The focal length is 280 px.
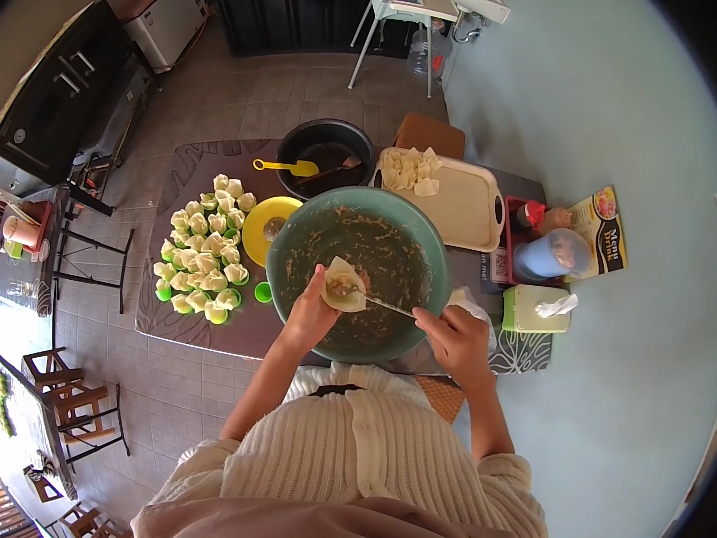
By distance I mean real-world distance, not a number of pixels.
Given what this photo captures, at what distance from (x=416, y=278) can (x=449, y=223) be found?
0.194 m

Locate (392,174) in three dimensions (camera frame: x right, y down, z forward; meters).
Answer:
(0.090, -0.245, 0.682)

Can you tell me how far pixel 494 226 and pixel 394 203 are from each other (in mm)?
329

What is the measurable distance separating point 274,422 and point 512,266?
2.257ft

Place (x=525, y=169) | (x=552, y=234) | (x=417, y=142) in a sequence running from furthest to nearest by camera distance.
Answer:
(x=417, y=142)
(x=525, y=169)
(x=552, y=234)

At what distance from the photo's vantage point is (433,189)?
2.247ft

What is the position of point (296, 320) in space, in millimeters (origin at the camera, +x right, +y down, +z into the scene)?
(-78, 65, 337)

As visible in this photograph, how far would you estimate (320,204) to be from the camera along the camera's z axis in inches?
21.78

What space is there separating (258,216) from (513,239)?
27.36 inches

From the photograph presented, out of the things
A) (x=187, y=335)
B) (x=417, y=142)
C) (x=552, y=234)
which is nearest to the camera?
(x=552, y=234)

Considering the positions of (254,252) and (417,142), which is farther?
(417,142)

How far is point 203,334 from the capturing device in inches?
23.40

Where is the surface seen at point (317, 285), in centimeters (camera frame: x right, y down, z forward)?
(-5.3, 2.1, 35.6)

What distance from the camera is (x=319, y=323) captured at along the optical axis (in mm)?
371

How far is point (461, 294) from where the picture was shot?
64.6 centimetres

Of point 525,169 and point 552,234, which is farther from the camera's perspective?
point 525,169

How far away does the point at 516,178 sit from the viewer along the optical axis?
74.5 centimetres

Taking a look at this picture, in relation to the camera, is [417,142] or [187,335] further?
[417,142]

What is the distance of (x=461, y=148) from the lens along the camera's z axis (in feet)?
3.543

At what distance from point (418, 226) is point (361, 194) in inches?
5.40

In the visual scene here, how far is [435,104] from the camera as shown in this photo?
164.8cm

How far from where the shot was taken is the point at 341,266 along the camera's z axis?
0.380 metres

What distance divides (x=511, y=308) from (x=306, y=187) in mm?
611
